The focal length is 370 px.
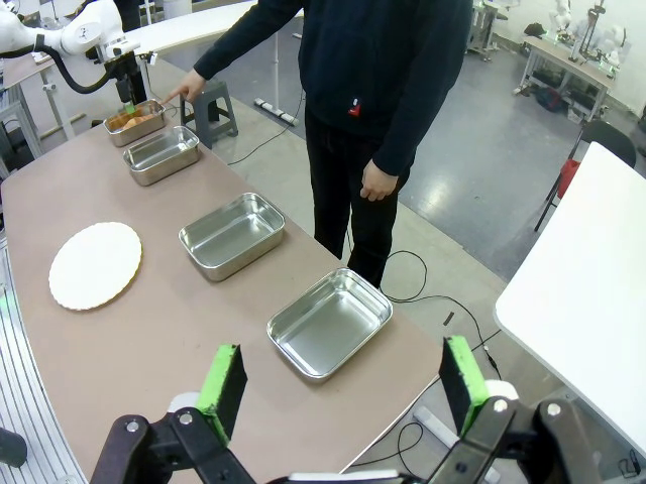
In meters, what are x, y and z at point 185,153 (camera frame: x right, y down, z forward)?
(-0.337, -0.232, 0.826)

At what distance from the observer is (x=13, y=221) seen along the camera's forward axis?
28.55 inches

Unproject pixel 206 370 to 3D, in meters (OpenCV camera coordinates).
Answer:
(-0.187, 0.194, 0.541)

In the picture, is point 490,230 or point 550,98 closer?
point 490,230

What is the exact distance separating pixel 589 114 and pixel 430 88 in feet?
12.296

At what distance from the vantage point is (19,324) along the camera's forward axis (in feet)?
1.830

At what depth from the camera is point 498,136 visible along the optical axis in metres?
2.709

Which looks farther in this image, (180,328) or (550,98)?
(550,98)

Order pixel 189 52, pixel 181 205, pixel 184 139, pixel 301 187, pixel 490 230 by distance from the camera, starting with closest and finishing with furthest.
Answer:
pixel 181 205 < pixel 184 139 < pixel 490 230 < pixel 301 187 < pixel 189 52

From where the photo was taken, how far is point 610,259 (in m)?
0.755

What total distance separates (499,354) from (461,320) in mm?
243

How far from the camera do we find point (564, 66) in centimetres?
272.6

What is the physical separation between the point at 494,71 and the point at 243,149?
328.6 centimetres

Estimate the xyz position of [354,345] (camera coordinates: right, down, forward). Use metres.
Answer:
(0.051, 0.158, 0.585)

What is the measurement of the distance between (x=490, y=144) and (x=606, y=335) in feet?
7.710

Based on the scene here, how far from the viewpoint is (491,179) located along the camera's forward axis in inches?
91.04

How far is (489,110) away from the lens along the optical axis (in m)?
3.008

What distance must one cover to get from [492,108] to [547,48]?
1064 millimetres

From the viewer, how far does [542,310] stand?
65.1 cm

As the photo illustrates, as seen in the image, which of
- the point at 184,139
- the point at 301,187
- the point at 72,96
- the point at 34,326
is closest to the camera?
the point at 34,326

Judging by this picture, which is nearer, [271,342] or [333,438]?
[333,438]

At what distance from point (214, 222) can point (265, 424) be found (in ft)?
1.313

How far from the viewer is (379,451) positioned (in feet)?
4.112
